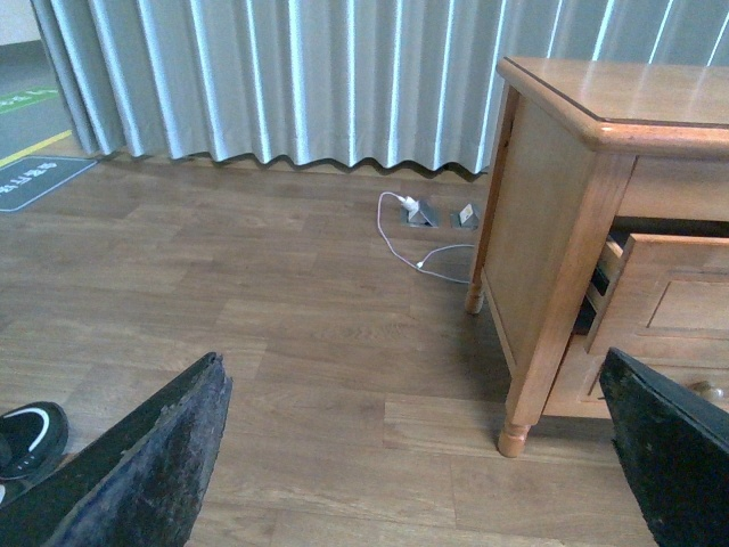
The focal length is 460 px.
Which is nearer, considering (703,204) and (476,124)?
(703,204)

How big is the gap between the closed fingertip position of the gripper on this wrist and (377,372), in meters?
0.788

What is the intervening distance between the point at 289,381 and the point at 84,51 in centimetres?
148.9

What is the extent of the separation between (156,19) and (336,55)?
0.614 meters

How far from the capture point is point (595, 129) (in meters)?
0.406

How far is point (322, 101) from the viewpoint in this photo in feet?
5.439

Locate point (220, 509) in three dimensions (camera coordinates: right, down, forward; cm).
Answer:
(-20.2, 32.3, 63.4)

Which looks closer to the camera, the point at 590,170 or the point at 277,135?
the point at 590,170

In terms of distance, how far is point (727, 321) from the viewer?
1.716 ft

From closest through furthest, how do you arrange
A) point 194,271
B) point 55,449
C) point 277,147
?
point 55,449 → point 194,271 → point 277,147

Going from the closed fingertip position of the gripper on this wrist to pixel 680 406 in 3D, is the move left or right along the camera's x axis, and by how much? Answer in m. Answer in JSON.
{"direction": "right", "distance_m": 0.047}

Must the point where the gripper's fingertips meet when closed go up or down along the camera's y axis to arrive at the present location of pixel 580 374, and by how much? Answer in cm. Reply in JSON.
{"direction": "down", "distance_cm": 10.1}

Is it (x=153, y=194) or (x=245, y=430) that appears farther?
(x=153, y=194)

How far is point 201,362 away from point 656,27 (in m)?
1.797

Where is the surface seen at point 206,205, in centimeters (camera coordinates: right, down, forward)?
(-51.8, -24.5, 149.3)

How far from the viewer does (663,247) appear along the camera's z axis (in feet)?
1.540

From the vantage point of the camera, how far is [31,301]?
1.036 m

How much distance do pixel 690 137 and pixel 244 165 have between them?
1.652 m

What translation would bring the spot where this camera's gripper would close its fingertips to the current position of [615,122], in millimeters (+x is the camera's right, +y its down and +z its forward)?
(218, -163, 304)

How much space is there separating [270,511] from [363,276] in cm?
63.0

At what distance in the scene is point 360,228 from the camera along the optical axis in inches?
54.37

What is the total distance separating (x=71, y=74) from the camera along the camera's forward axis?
5.323ft

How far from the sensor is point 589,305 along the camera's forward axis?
0.522 metres

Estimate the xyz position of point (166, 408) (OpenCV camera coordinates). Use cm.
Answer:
(-3.4, 2.2, 7.7)

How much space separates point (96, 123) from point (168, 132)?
0.893 ft

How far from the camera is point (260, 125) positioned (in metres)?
1.664

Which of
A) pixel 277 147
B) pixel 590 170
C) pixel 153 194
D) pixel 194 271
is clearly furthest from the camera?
pixel 277 147
